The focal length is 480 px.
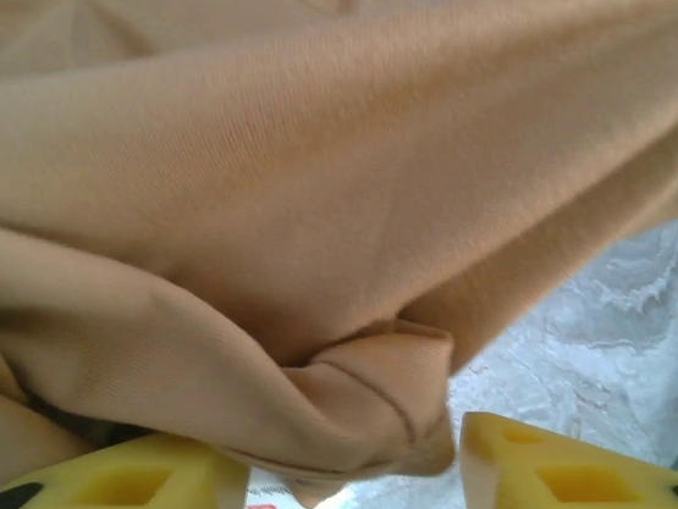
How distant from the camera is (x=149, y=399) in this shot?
2.62 inches

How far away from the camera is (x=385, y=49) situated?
57 mm

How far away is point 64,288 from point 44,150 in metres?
0.018

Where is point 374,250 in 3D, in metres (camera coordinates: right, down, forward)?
(0.005, -0.001, 0.070)

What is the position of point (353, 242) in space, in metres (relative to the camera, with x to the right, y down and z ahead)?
(0.002, -0.002, 0.070)

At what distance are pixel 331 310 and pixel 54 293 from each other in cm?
3.7

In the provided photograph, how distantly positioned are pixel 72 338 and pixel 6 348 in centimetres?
1.1

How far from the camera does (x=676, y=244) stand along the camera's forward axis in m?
0.420

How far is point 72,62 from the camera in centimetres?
17.1

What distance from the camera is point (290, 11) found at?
0.764ft

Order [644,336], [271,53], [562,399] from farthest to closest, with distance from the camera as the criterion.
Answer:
[644,336], [562,399], [271,53]

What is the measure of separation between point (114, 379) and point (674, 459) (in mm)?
415

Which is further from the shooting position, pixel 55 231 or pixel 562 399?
pixel 562 399

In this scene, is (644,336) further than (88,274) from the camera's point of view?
Yes

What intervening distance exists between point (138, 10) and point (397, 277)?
6.88 inches

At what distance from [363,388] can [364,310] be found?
0.45 inches

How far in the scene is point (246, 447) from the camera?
6.7 centimetres

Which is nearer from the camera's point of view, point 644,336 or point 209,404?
point 209,404

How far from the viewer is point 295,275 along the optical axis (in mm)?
71

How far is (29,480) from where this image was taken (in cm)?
6.6

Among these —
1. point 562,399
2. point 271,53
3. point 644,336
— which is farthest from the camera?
point 644,336

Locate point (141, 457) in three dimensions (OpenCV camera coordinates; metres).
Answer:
(-0.030, 0.031, 0.073)

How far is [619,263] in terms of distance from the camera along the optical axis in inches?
14.24
